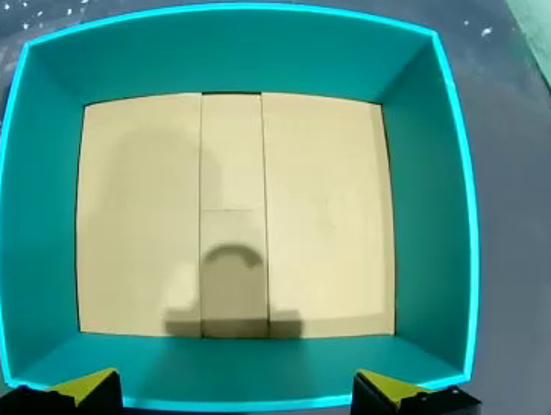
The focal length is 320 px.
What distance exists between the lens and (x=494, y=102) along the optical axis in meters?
0.398

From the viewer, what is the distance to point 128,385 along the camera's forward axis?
0.184 meters

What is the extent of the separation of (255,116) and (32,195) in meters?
0.239

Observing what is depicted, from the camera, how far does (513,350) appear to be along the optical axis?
0.348m

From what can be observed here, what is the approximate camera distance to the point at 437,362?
0.739 feet

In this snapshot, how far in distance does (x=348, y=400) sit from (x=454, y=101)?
0.244 meters

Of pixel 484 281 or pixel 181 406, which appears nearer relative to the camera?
pixel 181 406

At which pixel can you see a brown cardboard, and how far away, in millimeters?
[232, 216], 326 millimeters

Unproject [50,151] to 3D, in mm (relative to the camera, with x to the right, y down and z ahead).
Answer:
(-217, -65, 258)

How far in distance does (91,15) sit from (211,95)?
245mm

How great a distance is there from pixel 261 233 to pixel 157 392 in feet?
0.616

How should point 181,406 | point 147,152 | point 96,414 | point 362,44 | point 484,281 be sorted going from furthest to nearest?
point 484,281, point 147,152, point 362,44, point 181,406, point 96,414

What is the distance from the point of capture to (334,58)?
288mm

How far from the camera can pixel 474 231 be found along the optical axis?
21.3cm

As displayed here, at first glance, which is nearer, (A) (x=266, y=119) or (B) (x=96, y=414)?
(B) (x=96, y=414)

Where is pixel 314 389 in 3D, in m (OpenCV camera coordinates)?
(0.029, 0.123, 0.194)

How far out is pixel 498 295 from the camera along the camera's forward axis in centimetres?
35.5

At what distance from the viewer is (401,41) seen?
0.253 meters
